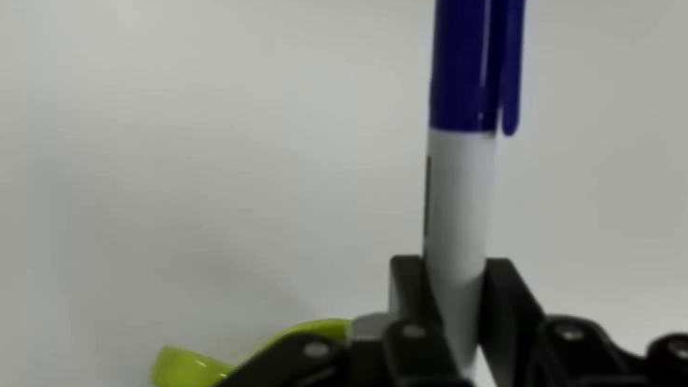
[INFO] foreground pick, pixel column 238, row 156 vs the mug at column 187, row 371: the mug at column 187, row 371
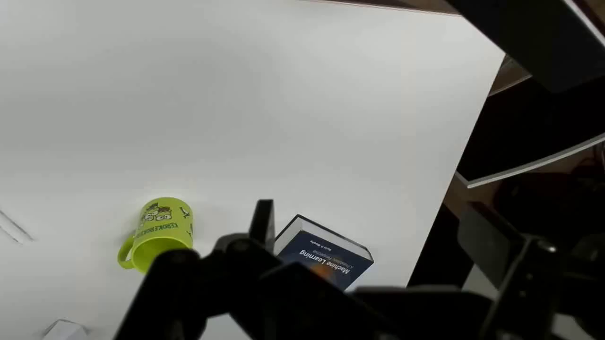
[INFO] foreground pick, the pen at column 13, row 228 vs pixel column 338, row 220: the pen at column 13, row 228
